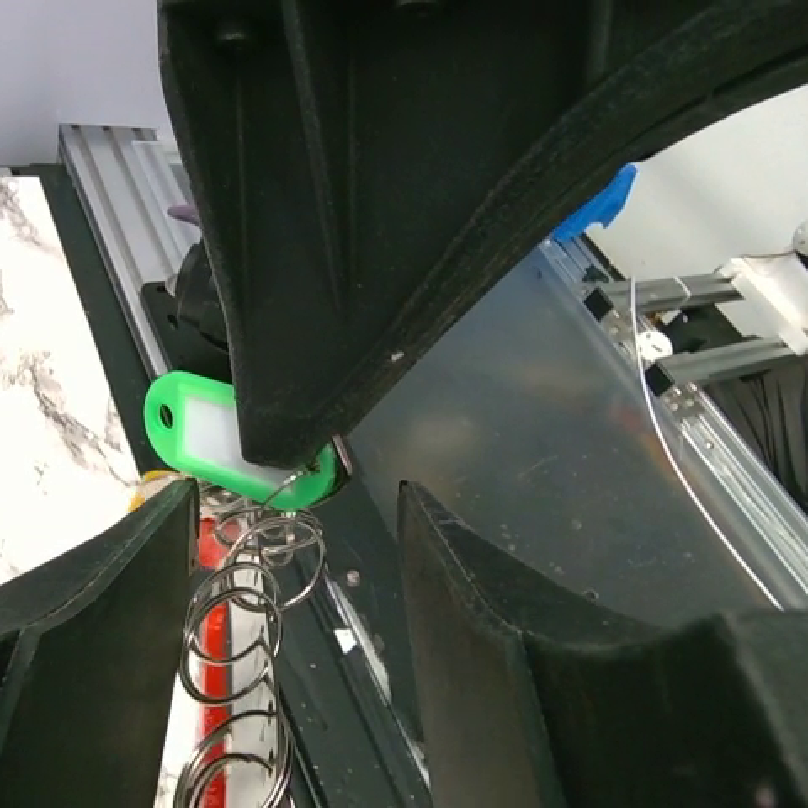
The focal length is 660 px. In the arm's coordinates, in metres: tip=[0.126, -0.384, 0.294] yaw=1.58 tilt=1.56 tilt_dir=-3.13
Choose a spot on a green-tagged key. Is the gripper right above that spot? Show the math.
Green-tagged key: pixel (191, 411)
Going straight down, the gripper lands at: (296, 495)
Gap right in the picture ≈ -0.027 m
Gap up in the picture ≈ 0.007 m
Picture right, in the arm's axes = (cos(yaw), sin(yaw)) = (cos(1.58), sin(1.58)) = (-0.009, 1.000)
Picture up, in the arm's axes = (-sin(yaw), cos(yaw)) = (-1.000, -0.009)
Move = gap right · picture right + gap up · picture up = -0.027 · (-0.009, 1.000) + 0.007 · (-1.000, -0.009) = (-0.007, -0.027) m
Target = tip + move = (0.126, -0.384) + (-0.007, -0.027) = (0.119, -0.411) m
Distance to move = √((-0.007)² + (-0.027)²) = 0.028 m
Lined up (within 0.02 m)? 0.028 ≥ 0.02, so no
